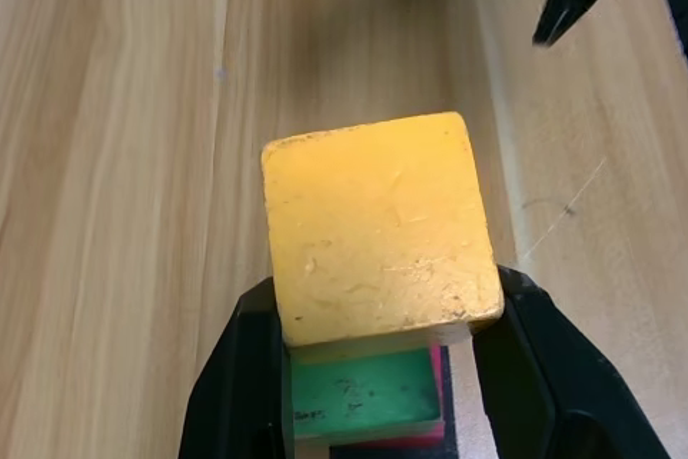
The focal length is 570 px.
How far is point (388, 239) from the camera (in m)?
0.107
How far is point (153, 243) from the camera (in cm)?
26.5
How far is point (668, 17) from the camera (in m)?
0.276
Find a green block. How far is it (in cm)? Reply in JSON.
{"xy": [378, 398], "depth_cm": 14.7}
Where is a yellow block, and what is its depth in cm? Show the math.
Location: (378, 226)
Opposite edges: (272, 255), (485, 220)
Apparent span = √((485 - 272)² + (255 - 220)²) = 216 px
True span ≈ 4.1 cm
Distance from the camera = focal length · true span / apparent span = 570 · 4.1 / 216 = 10.8 cm
